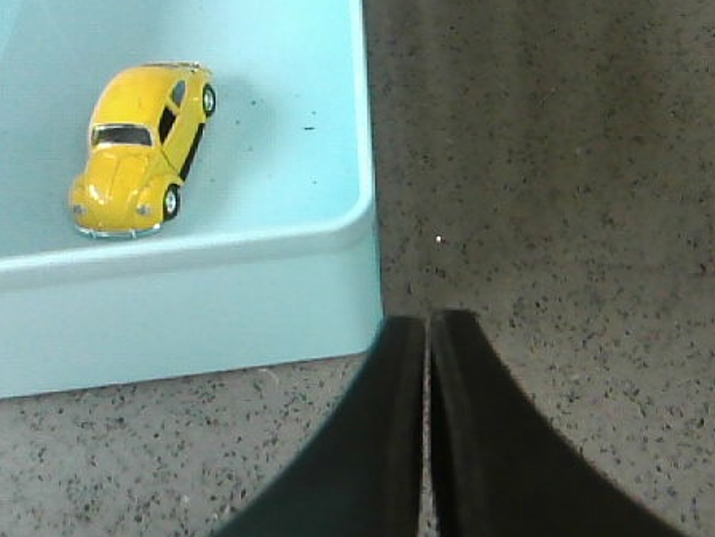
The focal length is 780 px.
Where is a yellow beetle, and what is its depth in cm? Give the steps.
Location: (149, 119)
Opposite edges: (109, 235), (171, 62)
Span in pixels = sqrt((171 - 109)**2 + (235 - 62)**2) = 184 px
Real span ~ 9.2 cm
Depth = focal length * real span / span in pixels = 780 * 9.2 / 184 = 39.0 cm
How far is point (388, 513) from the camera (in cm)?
6.8
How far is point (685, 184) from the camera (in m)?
0.373
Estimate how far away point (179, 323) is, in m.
0.282
